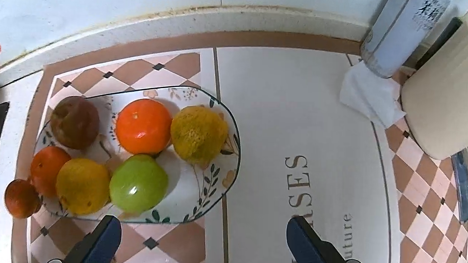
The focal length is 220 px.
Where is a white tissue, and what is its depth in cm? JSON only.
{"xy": [370, 94], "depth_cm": 25.7}
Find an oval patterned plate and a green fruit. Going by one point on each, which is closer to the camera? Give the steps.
Oval patterned plate: pixel (195, 187), depth: about 24.3 cm
Green fruit: pixel (139, 184), depth: about 19.9 cm
Compare the depths: 19.9 < 24.3
Closer to the camera: green fruit
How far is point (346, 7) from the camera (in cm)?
24.7
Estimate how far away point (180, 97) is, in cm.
26.5
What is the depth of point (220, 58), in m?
0.304
